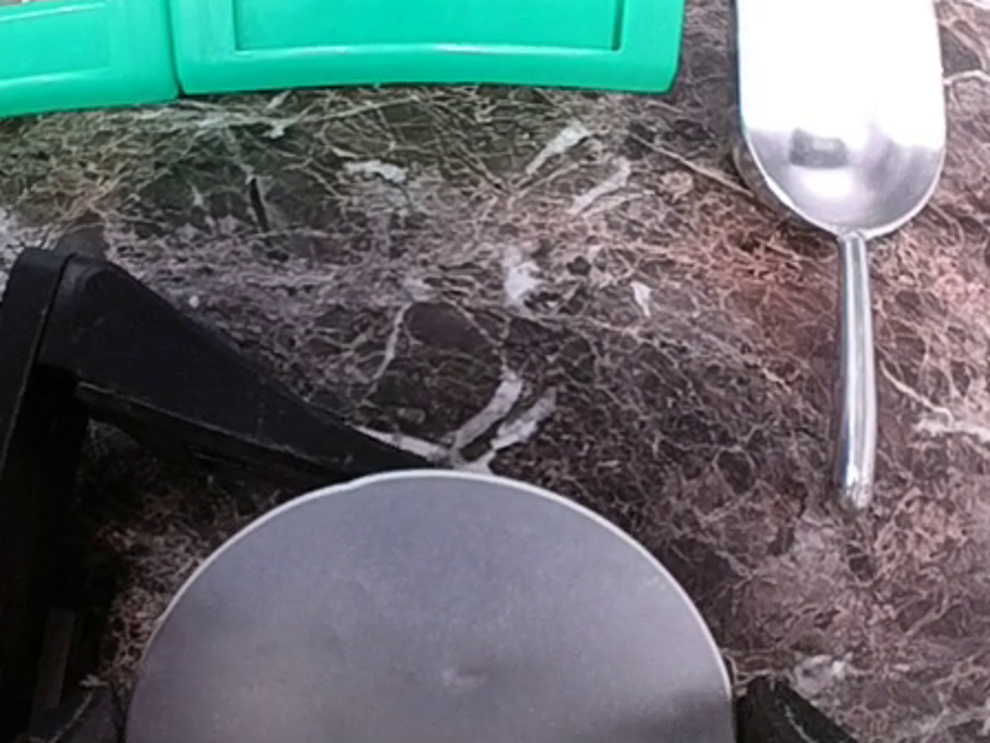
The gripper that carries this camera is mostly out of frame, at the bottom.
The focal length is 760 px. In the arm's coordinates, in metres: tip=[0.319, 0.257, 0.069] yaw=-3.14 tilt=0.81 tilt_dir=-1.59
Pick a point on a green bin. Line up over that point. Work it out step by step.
Green bin: at (356, 25)
Spot straight below the gripper: (430, 731)
Offset right in the image ≈ -0.017 m
Offset up in the image ≈ 0.143 m
Image right, in the arm's axes = (cos(yaw), sin(yaw)) = (cos(-3.14), sin(-3.14)) = (-1.000, -0.002)
Image up, in the arm's axes = (-sin(yaw), cos(yaw)) = (0.002, -1.000)
Move = offset right · image right + offset up · image up = -0.017 · (-1.000, -0.002) + 0.143 · (0.002, -1.000) = (0.017, -0.143) m
Target = tip + move = (0.319, 0.257) + (0.017, -0.143) = (0.336, 0.114) m
Length of the move = √(0.017² + (-0.143)²) = 0.144 m
Lined up before the move (within 0.02 m)? 0.144 ≥ 0.02, so no
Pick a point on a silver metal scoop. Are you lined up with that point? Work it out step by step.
Silver metal scoop: at (836, 25)
Spot straight below the gripper: (430, 731)
Offset right in the image ≈ 0.106 m
Offset up in the image ≈ 0.152 m
Image right, in the arm's axes = (cos(yaw), sin(yaw)) = (cos(-3.14), sin(-3.14)) = (-1.000, -0.002)
Image up, in the arm's axes = (-sin(yaw), cos(yaw)) = (0.002, -1.000)
Move = offset right · image right + offset up · image up = 0.106 · (-1.000, -0.002) + 0.152 · (0.002, -1.000) = (-0.106, -0.152) m
Target = tip + move = (0.319, 0.257) + (-0.106, -0.152) = (0.213, 0.105) m
Length of the move = √((-0.106)² + (-0.152)²) = 0.185 m
Lined up (within 0.02 m)? 0.185 ≥ 0.02, so no
